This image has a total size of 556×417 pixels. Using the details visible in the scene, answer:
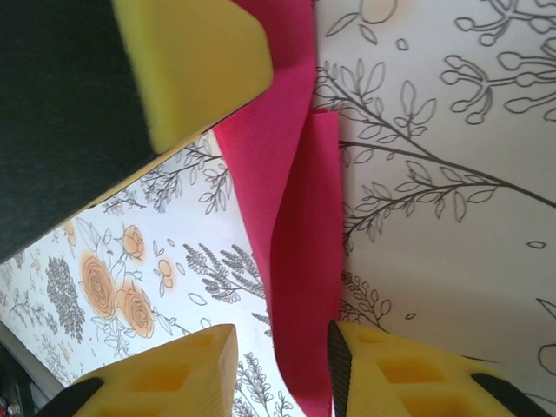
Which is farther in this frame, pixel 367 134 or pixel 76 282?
pixel 76 282

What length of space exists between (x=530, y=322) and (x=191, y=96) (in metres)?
0.085

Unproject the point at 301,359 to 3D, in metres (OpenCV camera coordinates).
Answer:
(0.006, 0.047, 0.105)

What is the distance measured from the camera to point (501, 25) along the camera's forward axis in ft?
0.221

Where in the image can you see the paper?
(301, 244)

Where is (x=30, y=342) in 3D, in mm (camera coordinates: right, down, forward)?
(-230, 124, 309)

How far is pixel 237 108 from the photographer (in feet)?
0.236

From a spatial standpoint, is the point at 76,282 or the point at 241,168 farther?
the point at 76,282

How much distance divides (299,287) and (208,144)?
61 millimetres

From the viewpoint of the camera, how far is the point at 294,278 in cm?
10.5

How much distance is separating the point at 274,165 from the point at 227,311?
0.065 meters

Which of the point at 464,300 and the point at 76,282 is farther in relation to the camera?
the point at 76,282

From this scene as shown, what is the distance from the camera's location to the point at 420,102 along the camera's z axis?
0.259ft

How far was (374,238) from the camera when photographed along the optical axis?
0.301 feet

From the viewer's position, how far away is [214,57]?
64 mm

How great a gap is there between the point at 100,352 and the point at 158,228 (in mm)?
123

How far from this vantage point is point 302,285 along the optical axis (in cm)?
10.5

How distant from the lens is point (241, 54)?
2.81 inches
